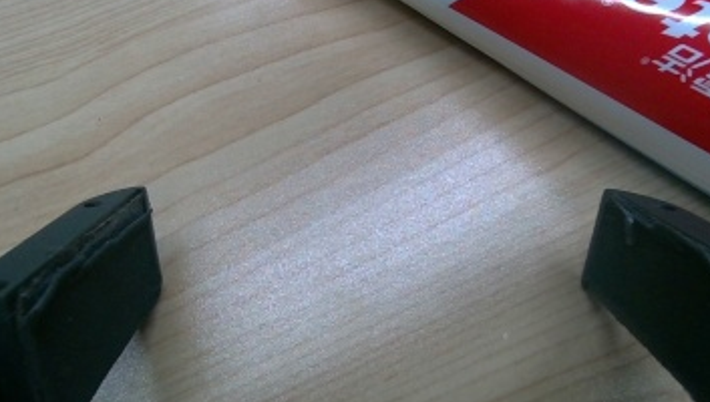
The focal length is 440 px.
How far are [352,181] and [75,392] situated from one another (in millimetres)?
70

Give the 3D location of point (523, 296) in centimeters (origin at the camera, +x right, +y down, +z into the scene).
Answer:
(3.8, 2.2, 10.0)

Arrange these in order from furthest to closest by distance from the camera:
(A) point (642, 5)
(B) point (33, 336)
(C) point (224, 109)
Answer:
(C) point (224, 109) > (A) point (642, 5) > (B) point (33, 336)

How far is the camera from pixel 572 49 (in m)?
0.101

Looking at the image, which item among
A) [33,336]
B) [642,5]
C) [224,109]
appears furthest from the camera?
[224,109]

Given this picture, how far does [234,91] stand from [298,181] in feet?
0.107

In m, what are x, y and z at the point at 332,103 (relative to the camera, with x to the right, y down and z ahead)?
(-0.006, -0.026, 0.118)

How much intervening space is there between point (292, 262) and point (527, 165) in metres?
0.064

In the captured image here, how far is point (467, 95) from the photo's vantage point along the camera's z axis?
0.395 feet

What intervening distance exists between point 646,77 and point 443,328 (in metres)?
0.070

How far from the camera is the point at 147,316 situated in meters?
0.094

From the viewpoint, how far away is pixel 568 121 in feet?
0.390

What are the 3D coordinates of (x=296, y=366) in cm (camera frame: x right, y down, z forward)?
(-1.2, 3.5, 9.1)

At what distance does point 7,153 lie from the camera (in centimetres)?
10.8

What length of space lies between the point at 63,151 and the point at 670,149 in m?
0.146

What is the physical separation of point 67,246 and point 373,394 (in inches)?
2.49

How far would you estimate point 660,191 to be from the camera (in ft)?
0.367

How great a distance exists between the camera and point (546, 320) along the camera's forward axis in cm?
9.8

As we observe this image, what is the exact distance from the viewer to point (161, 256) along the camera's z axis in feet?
0.327

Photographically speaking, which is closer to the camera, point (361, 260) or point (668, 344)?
point (668, 344)

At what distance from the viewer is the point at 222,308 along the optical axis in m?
0.096

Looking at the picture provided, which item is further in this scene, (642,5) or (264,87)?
(264,87)

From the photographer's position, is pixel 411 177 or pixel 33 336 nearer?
pixel 33 336
